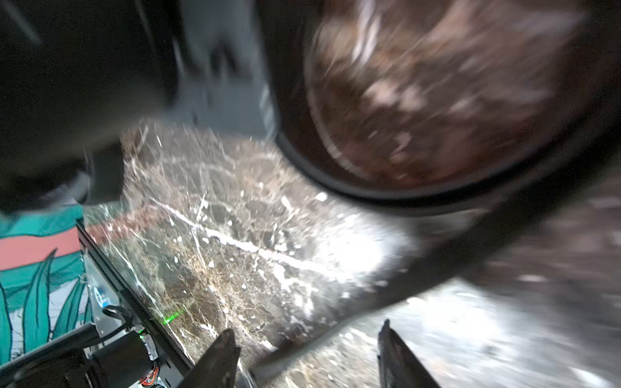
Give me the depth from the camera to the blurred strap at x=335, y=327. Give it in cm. 15.5 cm.
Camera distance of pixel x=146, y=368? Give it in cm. I'd say 32.3 cm.
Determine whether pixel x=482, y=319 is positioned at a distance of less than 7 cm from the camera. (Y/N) N
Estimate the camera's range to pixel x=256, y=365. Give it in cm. The depth is 21.4 cm.
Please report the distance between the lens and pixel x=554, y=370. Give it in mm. About 97 mm.
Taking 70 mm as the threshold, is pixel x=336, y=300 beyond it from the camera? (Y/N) Y
